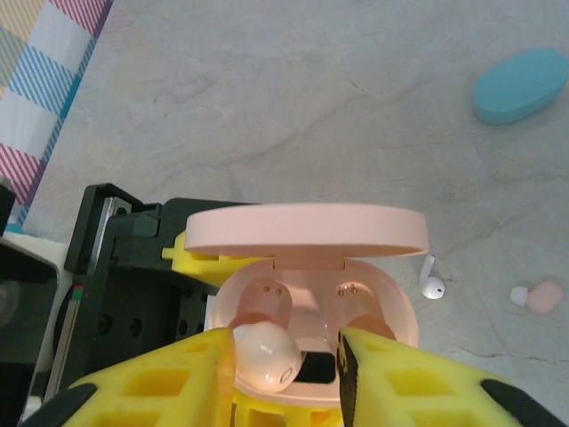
How wide is the pale pink earbud at pixel [546, 295] from the gripper's point of view in cm? Answer in JSON.
Answer:
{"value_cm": 1.8}
How do the white earbud at pixel [431, 285] and the pink charging case compare, which is closer to the camera? Answer in JSON.
Answer:
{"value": "pink charging case"}
